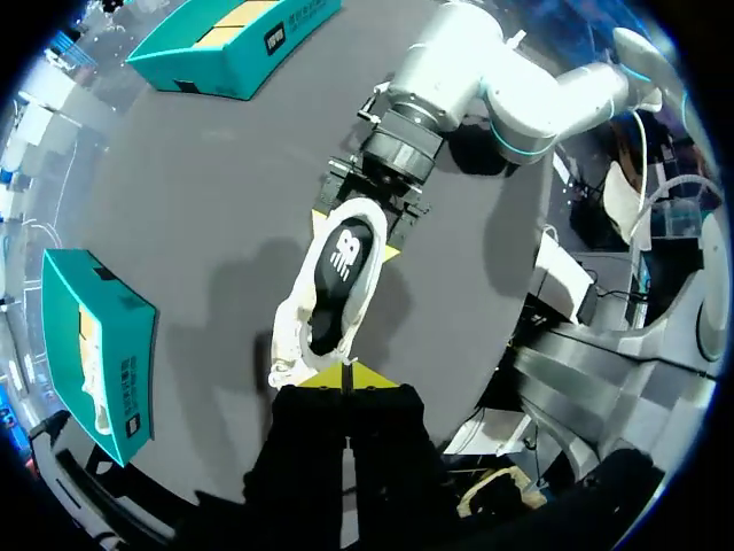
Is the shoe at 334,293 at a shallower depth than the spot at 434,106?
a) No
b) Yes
a
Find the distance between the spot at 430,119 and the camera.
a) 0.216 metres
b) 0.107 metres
a
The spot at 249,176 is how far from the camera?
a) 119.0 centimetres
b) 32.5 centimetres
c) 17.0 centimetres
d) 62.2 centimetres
b
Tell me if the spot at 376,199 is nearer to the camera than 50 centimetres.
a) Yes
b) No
a
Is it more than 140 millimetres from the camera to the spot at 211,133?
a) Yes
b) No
a
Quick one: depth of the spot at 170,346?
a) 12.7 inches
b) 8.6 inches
a
